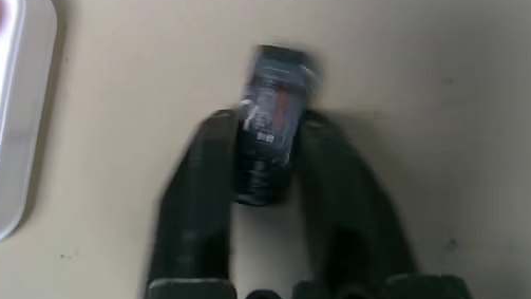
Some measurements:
Length of the tiny black-grey block (longest side)?
4.4 cm.
